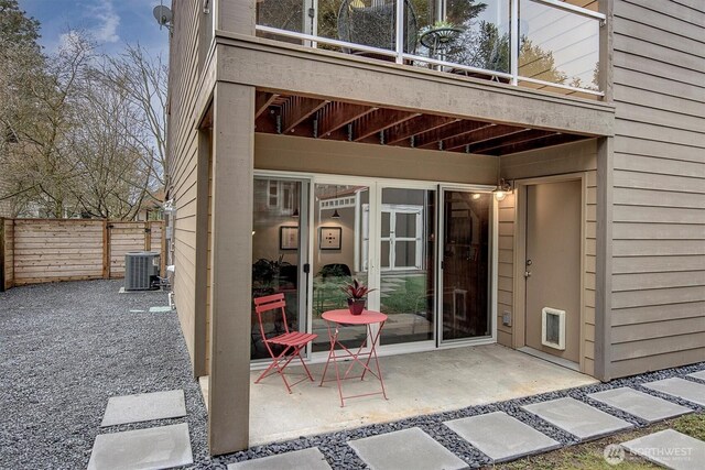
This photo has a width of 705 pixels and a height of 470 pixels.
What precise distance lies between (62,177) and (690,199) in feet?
48.4

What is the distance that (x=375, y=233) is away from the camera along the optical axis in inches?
194

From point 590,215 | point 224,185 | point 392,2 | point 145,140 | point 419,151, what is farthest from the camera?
point 145,140

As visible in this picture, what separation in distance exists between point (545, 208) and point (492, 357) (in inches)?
73.7

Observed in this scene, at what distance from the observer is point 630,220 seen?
4277 millimetres

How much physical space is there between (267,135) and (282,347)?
2.28m

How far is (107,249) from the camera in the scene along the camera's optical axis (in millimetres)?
11570

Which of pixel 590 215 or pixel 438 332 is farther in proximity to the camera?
pixel 438 332

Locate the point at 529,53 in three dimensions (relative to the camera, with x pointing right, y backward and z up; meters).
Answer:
(1.72, -4.14, 1.77)

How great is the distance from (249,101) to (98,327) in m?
5.26

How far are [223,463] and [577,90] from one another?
14.3 ft

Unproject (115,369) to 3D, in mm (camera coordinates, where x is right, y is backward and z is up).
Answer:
(-2488, -4461, -1408)

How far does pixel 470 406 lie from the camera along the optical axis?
3.53m

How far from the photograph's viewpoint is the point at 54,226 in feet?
35.3

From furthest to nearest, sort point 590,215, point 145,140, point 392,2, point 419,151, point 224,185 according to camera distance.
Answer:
point 145,140
point 419,151
point 590,215
point 392,2
point 224,185

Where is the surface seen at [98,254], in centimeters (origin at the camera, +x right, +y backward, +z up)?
(-685, -1148, -53)

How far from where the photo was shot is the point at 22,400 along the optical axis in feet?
11.9

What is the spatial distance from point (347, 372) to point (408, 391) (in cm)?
74

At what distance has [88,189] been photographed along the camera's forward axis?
45.4 feet

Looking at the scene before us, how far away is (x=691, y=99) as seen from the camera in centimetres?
470

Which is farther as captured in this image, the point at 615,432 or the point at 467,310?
the point at 467,310

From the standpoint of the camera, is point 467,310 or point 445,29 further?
point 467,310

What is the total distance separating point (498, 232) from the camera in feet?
18.0
